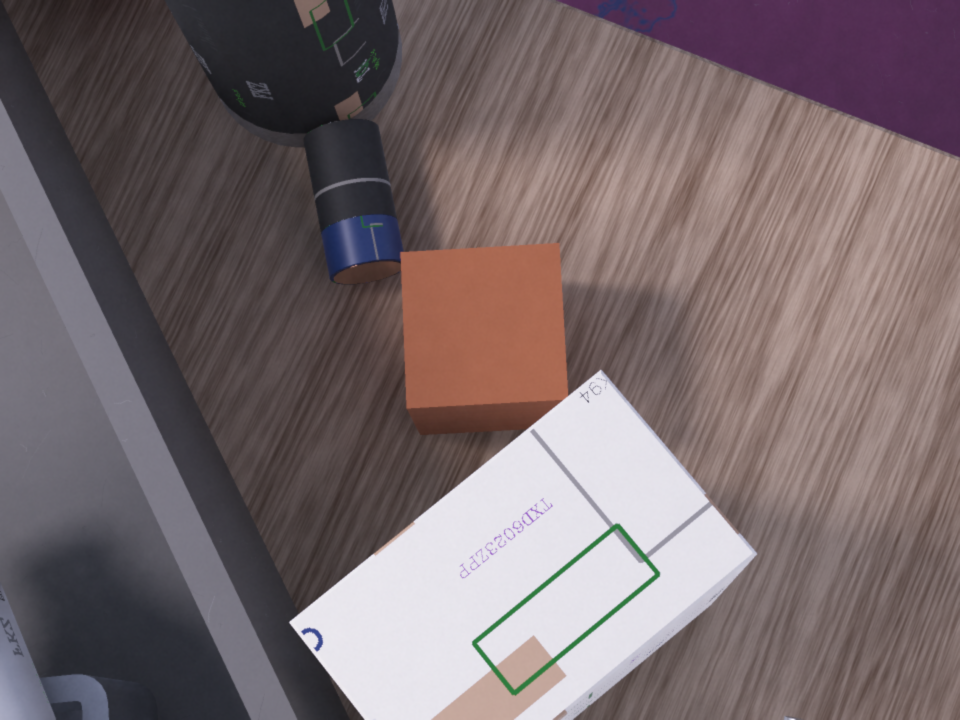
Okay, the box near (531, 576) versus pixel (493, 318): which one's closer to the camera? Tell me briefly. Of the box near (531, 576) and pixel (493, 318), nearest the camera position is the box near (531, 576).
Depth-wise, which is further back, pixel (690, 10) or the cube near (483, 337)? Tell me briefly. Comparing pixel (690, 10) with the cube near (483, 337), the object at greater depth is pixel (690, 10).
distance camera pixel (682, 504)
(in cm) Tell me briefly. The z-distance from the camera to pixel (682, 504) is 44.5 cm.
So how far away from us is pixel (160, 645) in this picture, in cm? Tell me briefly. The range from the camera to pixel (160, 645) is 60.5 cm.
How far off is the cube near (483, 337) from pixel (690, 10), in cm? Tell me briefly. Between pixel (690, 10) and the cube near (483, 337), the distance is 94.8 cm.
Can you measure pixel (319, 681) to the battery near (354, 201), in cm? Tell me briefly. distance from pixel (319, 681) to the battery near (354, 201) is roughly 15.6 cm
